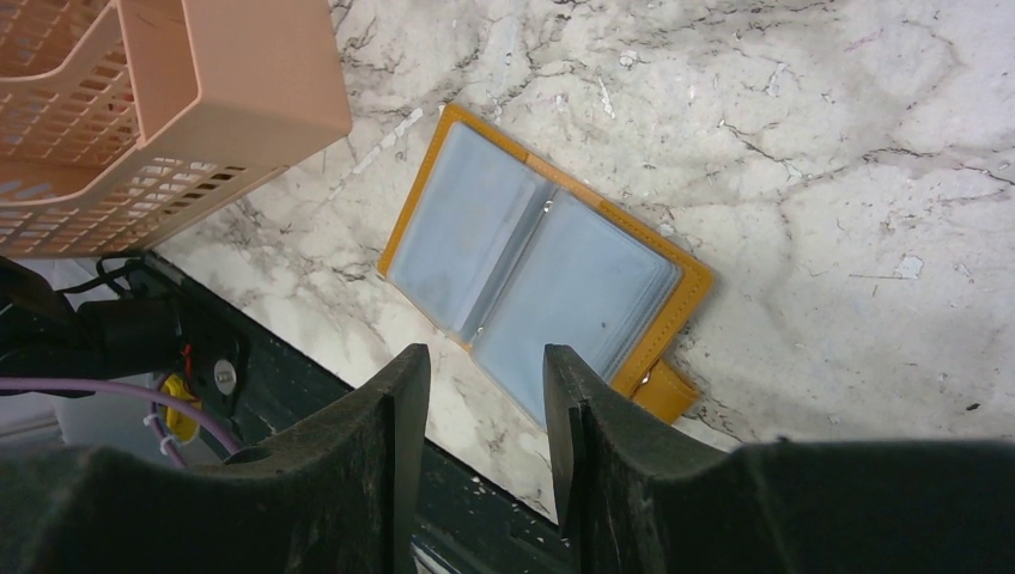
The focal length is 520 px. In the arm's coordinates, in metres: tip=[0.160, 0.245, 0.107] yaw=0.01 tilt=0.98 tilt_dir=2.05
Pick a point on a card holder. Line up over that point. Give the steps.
Card holder: at (539, 281)
Where the gripper would land: (601, 327)
Error right in the picture ~ -0.031 m
Error up in the picture ~ 0.018 m
Picture right, in the arm's axes = (cos(yaw), sin(yaw)) = (cos(0.01), sin(0.01)) = (1.000, 0.010)
Picture up, in the arm's axes = (-sin(yaw), cos(yaw)) = (-0.010, 1.000)
Move = error right * picture right + error up * picture up = -0.031 * (1.000, 0.010) + 0.018 * (-0.010, 1.000) = (-0.031, 0.018) m
Goal = tip + move = (0.160, 0.245) + (-0.031, 0.018) = (0.129, 0.263) m
Distance to move = sqrt((-0.031)**2 + 0.018**2) = 0.036 m
Lined up already (within 0.02 m)? 0.036 >= 0.02, so no
